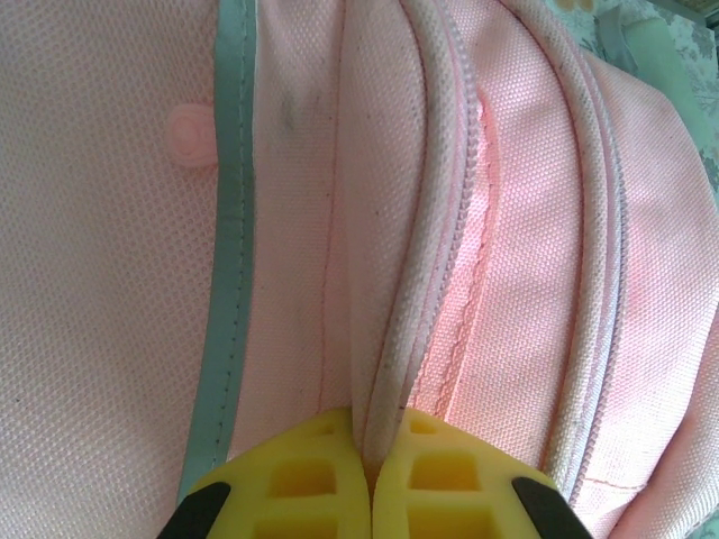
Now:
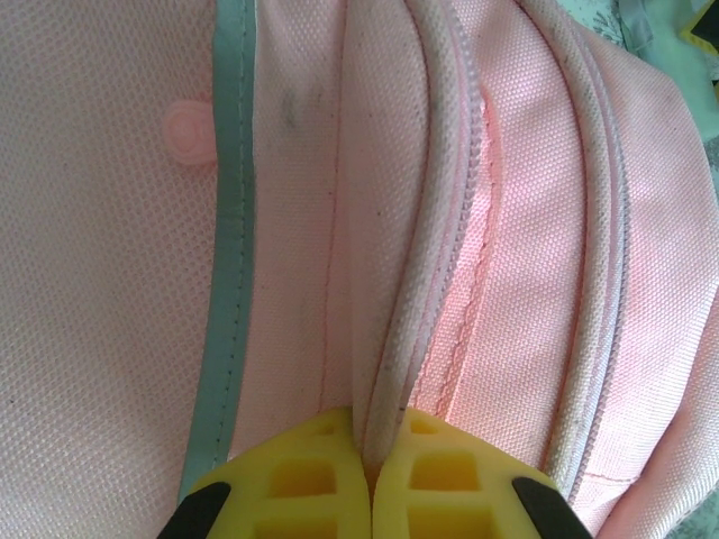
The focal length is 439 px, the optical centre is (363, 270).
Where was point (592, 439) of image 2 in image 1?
moved
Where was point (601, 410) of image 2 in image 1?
moved
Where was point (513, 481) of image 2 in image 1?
on the gripper
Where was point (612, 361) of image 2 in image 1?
moved
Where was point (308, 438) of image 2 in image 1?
on the gripper
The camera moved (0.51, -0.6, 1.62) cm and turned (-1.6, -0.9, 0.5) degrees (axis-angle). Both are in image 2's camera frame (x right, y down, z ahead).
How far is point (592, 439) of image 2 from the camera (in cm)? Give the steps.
Same point in image 1: it moved, so can't triangulate
Estimated depth: about 10.1 cm
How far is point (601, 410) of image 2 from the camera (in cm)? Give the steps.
Same point in image 1: it moved, so can't triangulate
Estimated depth: about 10.1 cm
